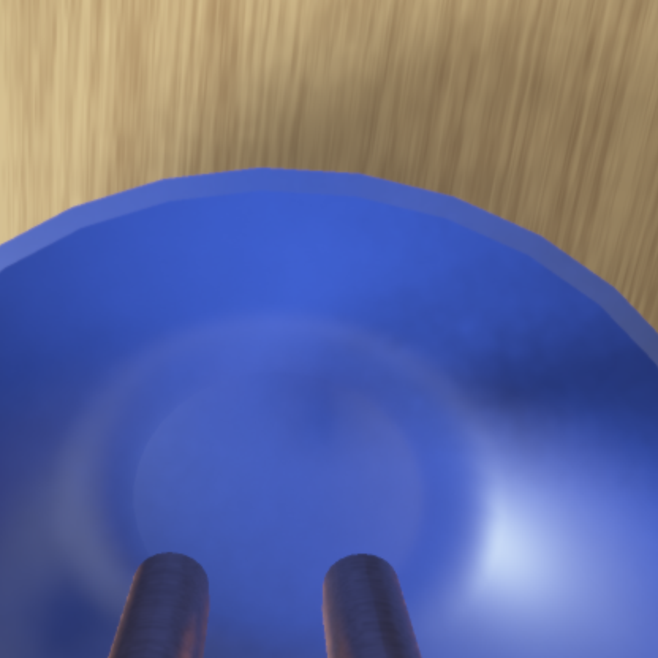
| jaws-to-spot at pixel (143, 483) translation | Left: 27 mm, up: 1 mm, forward: 31 mm |
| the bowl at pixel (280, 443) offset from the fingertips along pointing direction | 30 mm |
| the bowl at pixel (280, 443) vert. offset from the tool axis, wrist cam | Up: 11 mm |
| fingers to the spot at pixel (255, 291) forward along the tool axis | 22 mm |
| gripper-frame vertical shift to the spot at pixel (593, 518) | Up: 5 mm |
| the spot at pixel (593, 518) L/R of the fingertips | Right |
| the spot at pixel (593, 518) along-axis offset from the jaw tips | 12 mm |
